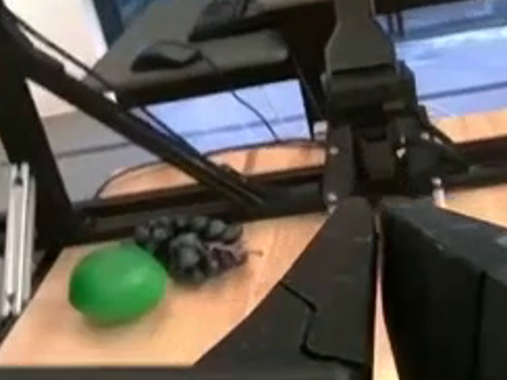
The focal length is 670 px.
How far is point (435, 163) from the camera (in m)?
0.70
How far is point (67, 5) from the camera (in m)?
3.58
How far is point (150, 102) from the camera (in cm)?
105.5
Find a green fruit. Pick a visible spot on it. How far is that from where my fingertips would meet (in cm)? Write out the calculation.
Where the fingertips would meet: at (377, 221), depth ≈ 10.9 cm
Green fruit: at (117, 281), depth ≈ 57.5 cm
Forward = object depth - fingertip depth = 57.5 - 10.9 = 46.6 cm
Right of the fingertips ≈ -17.8 cm
Down from the fingertips ≈ 13.2 cm
Total distance = sqrt(forward^2 + right^2 + down^2) = sqrt(46.6^2 + (-17.8)^2 + 13.2^2) = 51.6 cm
